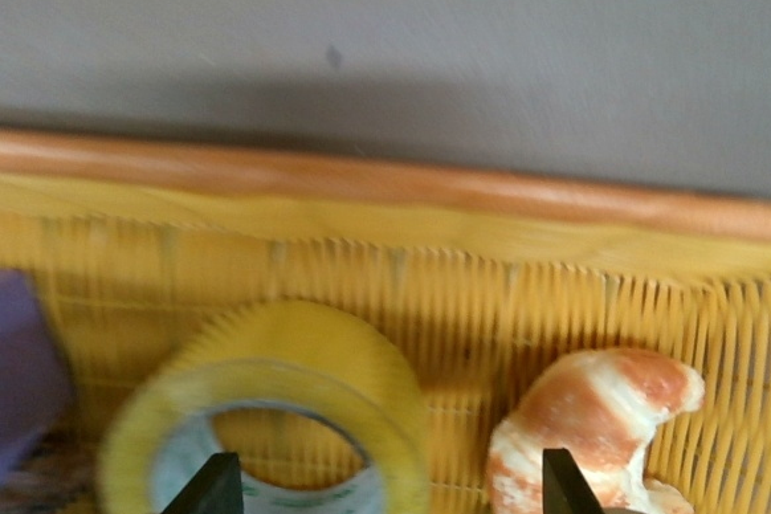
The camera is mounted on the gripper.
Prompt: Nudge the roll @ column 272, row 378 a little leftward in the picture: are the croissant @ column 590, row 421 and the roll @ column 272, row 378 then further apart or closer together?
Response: Further apart

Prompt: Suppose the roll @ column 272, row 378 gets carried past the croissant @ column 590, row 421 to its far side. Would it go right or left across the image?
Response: Right

